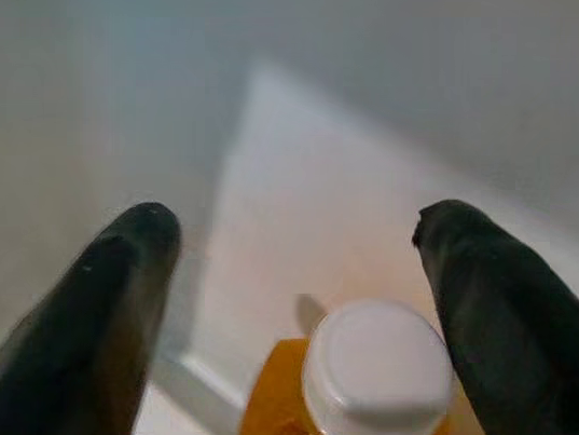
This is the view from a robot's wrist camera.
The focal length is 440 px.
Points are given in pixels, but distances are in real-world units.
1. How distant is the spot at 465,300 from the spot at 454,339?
1.0 cm
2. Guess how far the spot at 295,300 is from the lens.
19.5 cm
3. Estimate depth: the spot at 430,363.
9.2 cm
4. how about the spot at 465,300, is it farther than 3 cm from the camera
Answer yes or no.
yes
